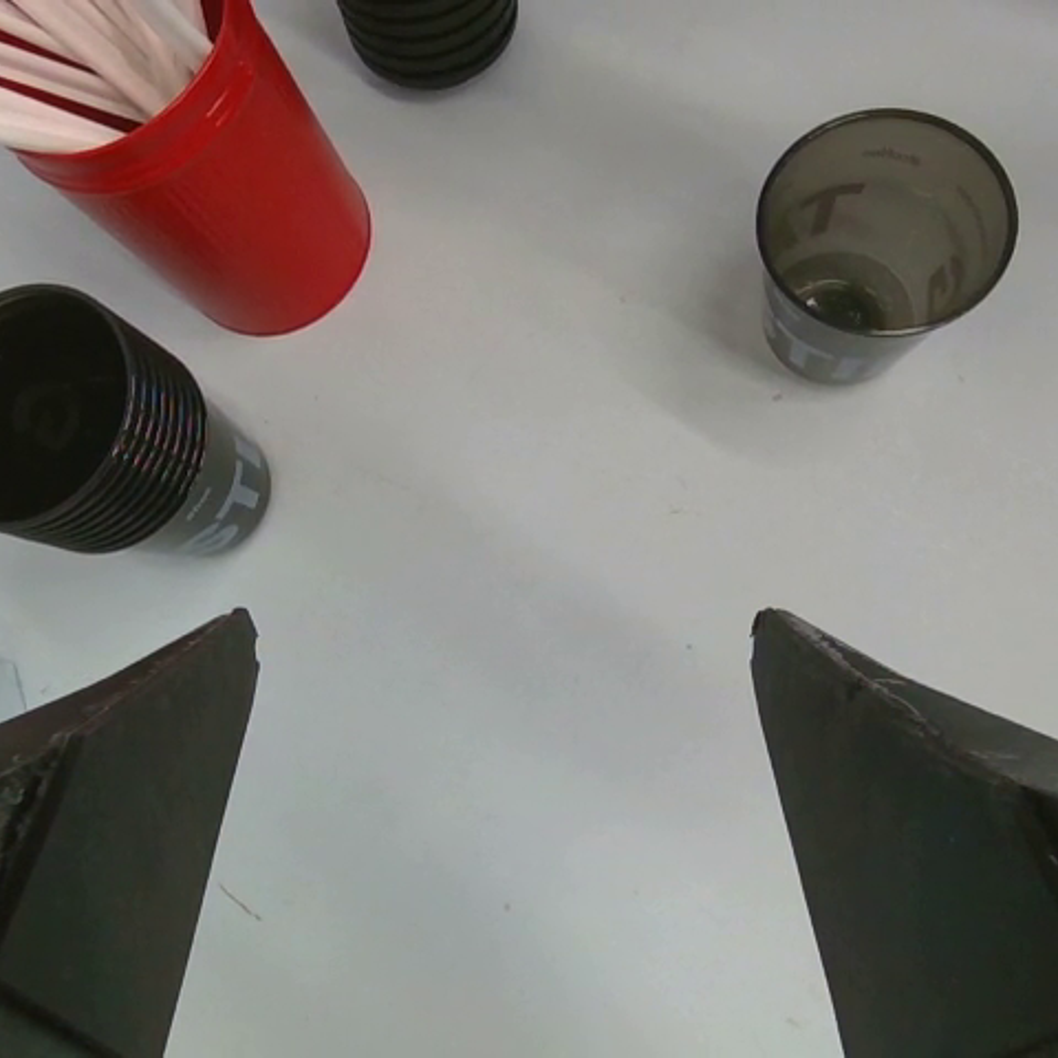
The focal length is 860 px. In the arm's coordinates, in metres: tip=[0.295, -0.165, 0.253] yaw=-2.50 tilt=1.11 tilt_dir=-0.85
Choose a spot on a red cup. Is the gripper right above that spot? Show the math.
Red cup: at (230, 192)
Going straight down, the gripper lands at: (604, 694)
Offset right in the image ≈ -0.131 m
Offset up in the image ≈ 0.191 m
Image right, in the arm's axes = (cos(yaw), sin(yaw)) = (cos(-2.50), sin(-2.50)) = (-0.801, -0.598)
Image up, in the arm's axes = (-sin(yaw), cos(yaw)) = (0.598, -0.801)
Move = offset right × image right + offset up × image up = -0.131 × (-0.801, -0.598) + 0.191 × (0.598, -0.801) = (0.219, -0.075) m
New position = tip + move = (0.295, -0.165) + (0.219, -0.075) = (0.514, -0.240) m
Distance to move = √(0.219² + (-0.075)²) = 0.231 m
Lined up (within 0.02 m)? 0.231 ≥ 0.02, so no
